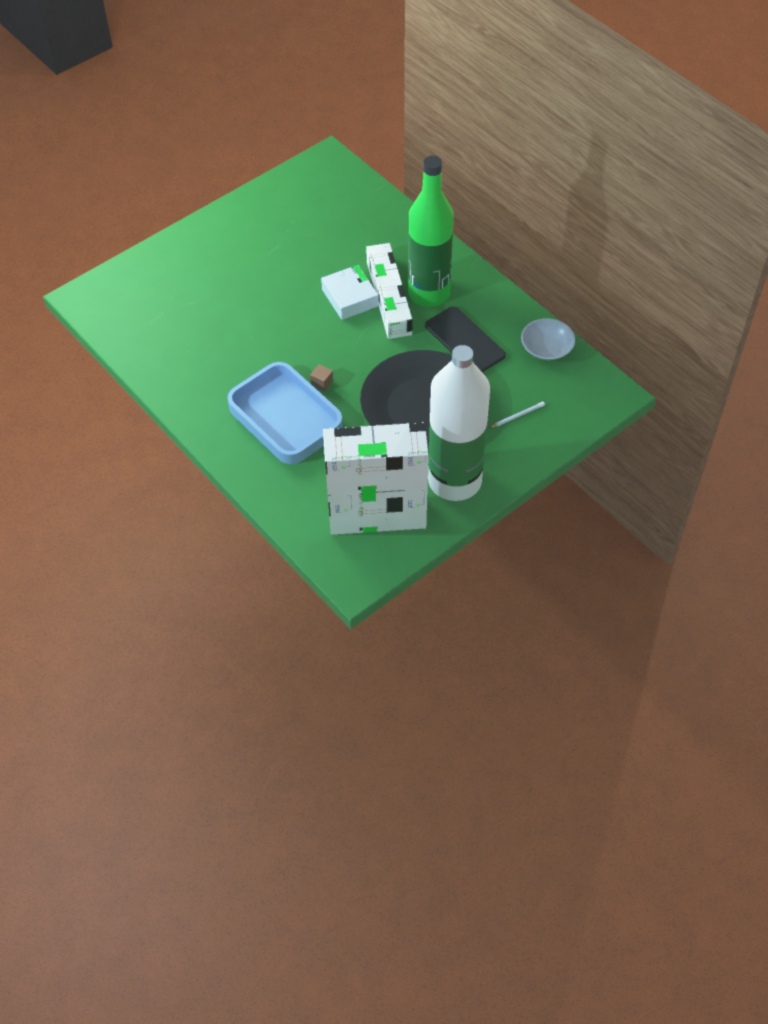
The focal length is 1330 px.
pixel [765, 628] depth value - 2.8 m
depth to the box located at [376, 477] - 2.0 m
the tray located at [284, 412] depth - 2.3 m
distance from camera to the bowl located at [548, 339] - 2.3 m
the bottle located at [458, 427] depth from viewpoint - 2.0 m
